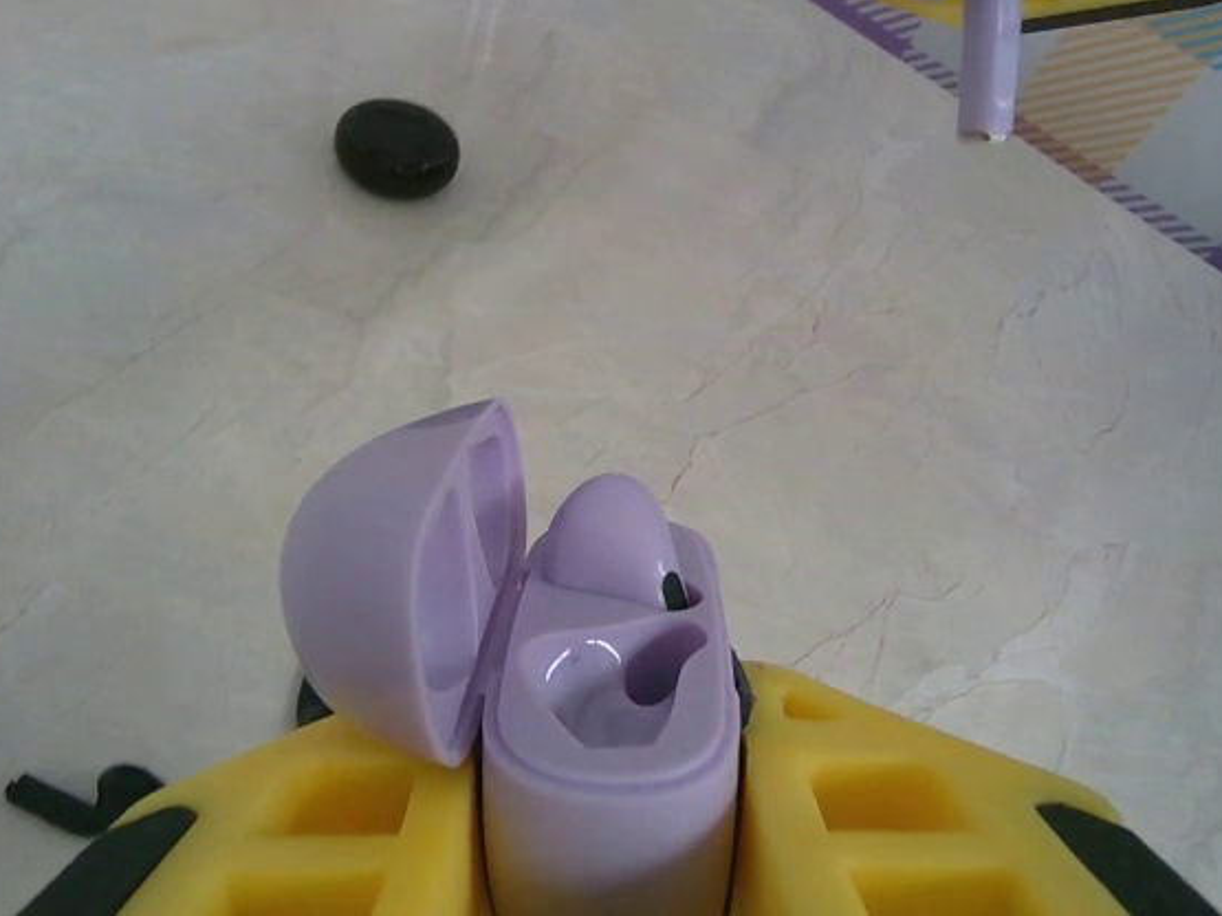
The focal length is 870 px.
more distant: the empty socket or the black case at pixel (399,150) ... The black case
nearest to cam (the counter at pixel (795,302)|the lavender case at pixel (586,807)) ... The lavender case
width of the black case at pixel (399,150) ... 5 cm
